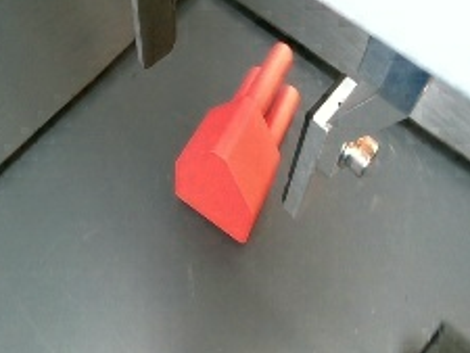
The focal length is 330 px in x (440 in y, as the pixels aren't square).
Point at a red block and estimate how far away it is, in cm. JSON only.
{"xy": [228, 170], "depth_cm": 17.5}
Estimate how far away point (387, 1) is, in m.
0.064
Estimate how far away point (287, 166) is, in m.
0.235
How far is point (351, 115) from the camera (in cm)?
9.9
